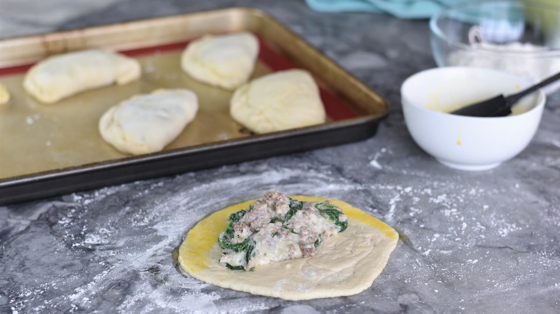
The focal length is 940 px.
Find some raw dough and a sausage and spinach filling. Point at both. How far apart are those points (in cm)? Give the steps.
Raw dough: pixel (298, 274), depth ≈ 71.5 cm
Sausage and spinach filling: pixel (277, 231), depth ≈ 73.2 cm
Gap across the image ≈ 3.6 cm
Depth gap = 73.2 - 71.5 = 1.7 cm
Total distance = √(gap across the image² + depth gap²) = √(3.6² + 1.7²) = 4.0 cm
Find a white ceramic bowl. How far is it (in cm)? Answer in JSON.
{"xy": [467, 130], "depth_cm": 82.7}
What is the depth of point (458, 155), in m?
0.85
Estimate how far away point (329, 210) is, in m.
0.76
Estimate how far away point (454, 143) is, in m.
0.84
